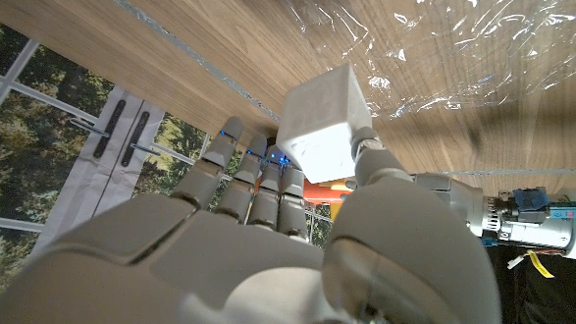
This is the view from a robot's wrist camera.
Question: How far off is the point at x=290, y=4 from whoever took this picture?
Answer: 226 millimetres.

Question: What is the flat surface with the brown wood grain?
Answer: It is a tabletop with a wood-grain finish.

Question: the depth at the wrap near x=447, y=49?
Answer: 225 millimetres.

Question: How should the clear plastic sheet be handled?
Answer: Pinch it gently and lift it slowly, because thin plastic can tear or snag.

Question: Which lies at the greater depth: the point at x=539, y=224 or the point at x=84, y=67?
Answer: The point at x=84, y=67.

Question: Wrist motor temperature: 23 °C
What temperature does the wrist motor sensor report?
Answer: The wrist motor sensor reports 23 °C.

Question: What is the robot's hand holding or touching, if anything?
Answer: It is holding a white, box-shaped block between its thumb and fingers.

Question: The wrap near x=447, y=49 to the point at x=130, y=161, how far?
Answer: 579 millimetres.

